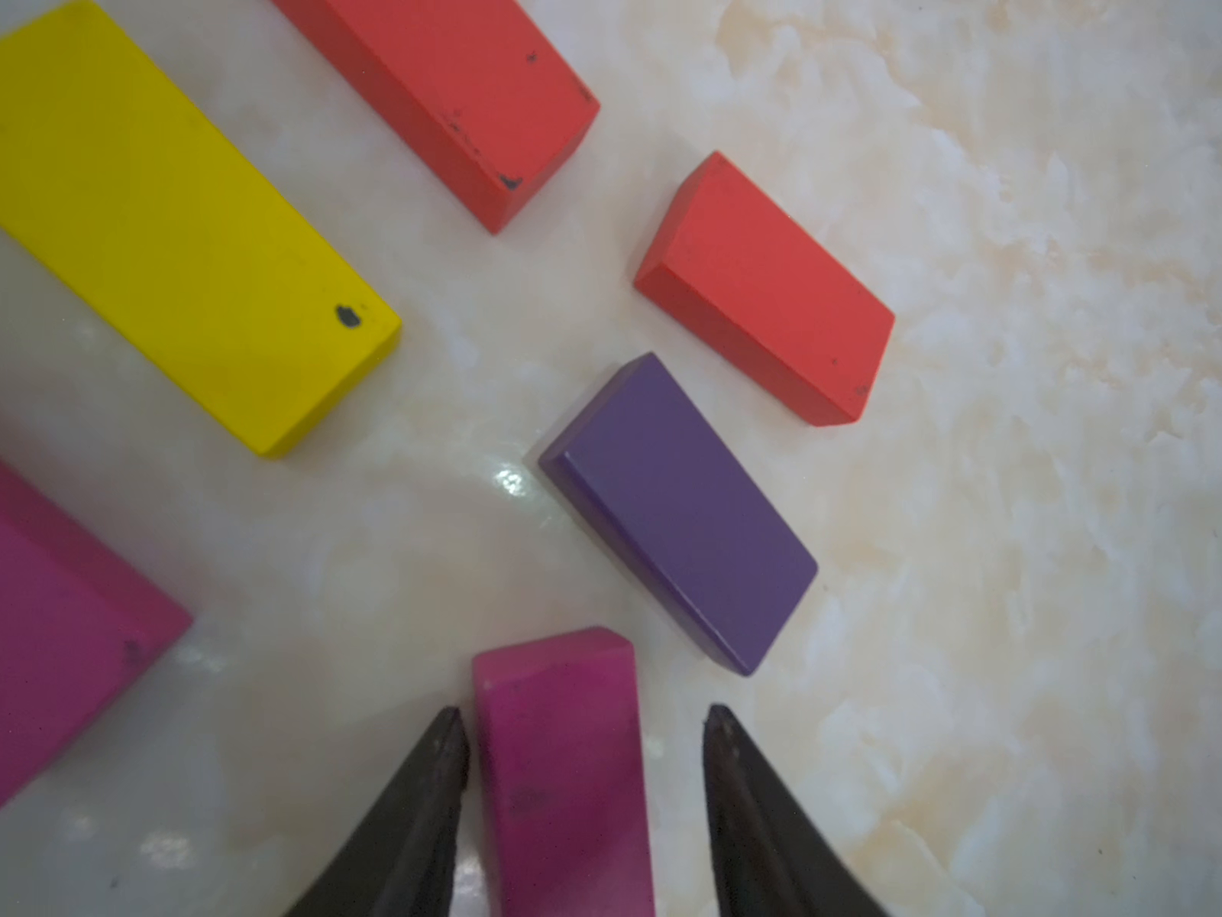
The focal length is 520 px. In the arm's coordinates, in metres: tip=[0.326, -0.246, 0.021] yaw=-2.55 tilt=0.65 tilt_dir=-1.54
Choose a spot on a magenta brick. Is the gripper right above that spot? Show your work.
Magenta brick: pixel (565, 762)
Going straight down, the gripper lands at: (587, 737)
Offset right in the picture ~ -0.007 m
Offset up in the picture ~ 0.001 m
Picture right, in the arm's axes = (cos(yaw), sin(yaw)) = (cos(-2.55), sin(-2.55)) = (-0.830, -0.558)
Picture up, in the arm's axes = (-sin(yaw), cos(yaw)) = (0.558, -0.830)
Move = offset right * picture right + offset up * picture up = -0.007 * (-0.830, -0.558) + 0.001 * (0.558, -0.830) = (0.006, 0.003) m
Target = tip + move = (0.326, -0.246) + (0.006, 0.003) = (0.332, -0.243) m
Length of the move = sqrt(0.006**2 + 0.003**2) = 0.007 m
Lined up (within 0.02 m)? 0.007 < 0.02, so yes
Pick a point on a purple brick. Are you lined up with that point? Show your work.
Purple brick: pixel (683, 517)
Going straight down, the gripper lands at: (587, 737)
Offset right in the picture ~ 0.019 m
Offset up in the picture ~ 0.037 m
Picture right, in the arm's axes = (cos(yaw), sin(yaw)) = (cos(-2.55), sin(-2.55)) = (-0.830, -0.558)
Picture up, in the arm's axes = (-sin(yaw), cos(yaw)) = (0.558, -0.830)
Move = offset right * picture right + offset up * picture up = 0.019 * (-0.830, -0.558) + 0.037 * (0.558, -0.830) = (0.005, -0.041) m
Target = tip + move = (0.326, -0.246) + (0.005, -0.041) = (0.331, -0.287) m
Length of the move = sqrt(0.005**2 + (-0.041)**2) = 0.041 m
Lined up (within 0.02 m)? 0.041 >= 0.02, so no
